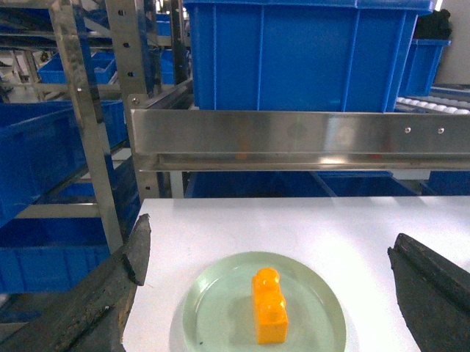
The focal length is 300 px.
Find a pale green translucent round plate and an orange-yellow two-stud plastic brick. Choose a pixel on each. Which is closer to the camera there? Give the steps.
Pale green translucent round plate: pixel (217, 313), depth ≈ 34.8 cm
Orange-yellow two-stud plastic brick: pixel (272, 322), depth ≈ 30.3 cm
Compare the depths: 30.3 < 34.8
Answer: orange-yellow two-stud plastic brick
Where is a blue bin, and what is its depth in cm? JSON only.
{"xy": [424, 53], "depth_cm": 92.8}
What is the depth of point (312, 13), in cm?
40.6
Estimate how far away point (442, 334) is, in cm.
8.0
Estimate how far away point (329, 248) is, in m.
0.452
